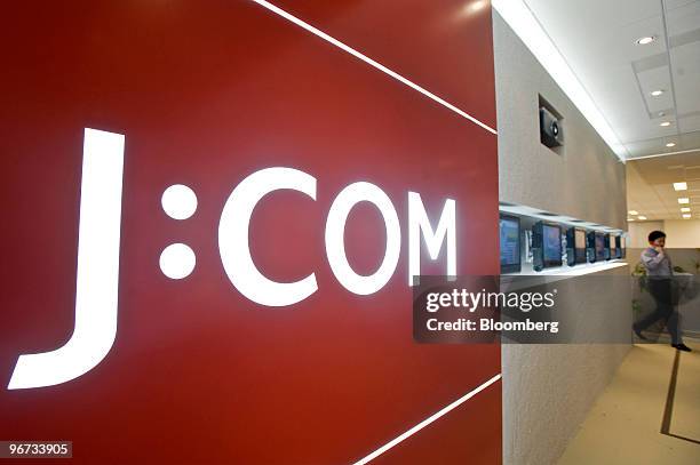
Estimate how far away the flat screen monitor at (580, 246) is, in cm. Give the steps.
Edge pixels: (580, 228), (580, 263)
True span: about 36.1 cm
Span in the image = 263 - 228 = 35 px
Focal length: about 340 px
Distance from the camera = focal length * true span / span in the image = 340 * 36.1 / 35 = 350.7 cm
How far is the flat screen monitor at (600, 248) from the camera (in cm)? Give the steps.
Edge pixels: (599, 232), (600, 261)
True span: about 36.2 cm
Span in the image = sqrt((600 - 599)^2 + (261 - 232)^2) = 29 px
Distance from the camera = focal length * true span / span in the image = 340 * 36.2 / 29 = 424.4 cm
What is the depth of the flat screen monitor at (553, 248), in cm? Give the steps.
Edge pixels: (551, 224), (553, 267)
True span: about 34.2 cm
Span in the image = sqrt((553 - 551)^2 + (267 - 224)^2) = 43 px
Distance from the camera = focal length * true span / span in the image = 340 * 34.2 / 43 = 270.4 cm
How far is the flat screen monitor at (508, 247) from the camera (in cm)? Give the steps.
Edge pixels: (509, 215), (511, 273)
True span: about 34.4 cm
Span in the image = sqrt((511 - 509)^2 + (273 - 215)^2) = 58 px
Distance from the camera = focal length * true span / span in the image = 340 * 34.4 / 58 = 201.7 cm
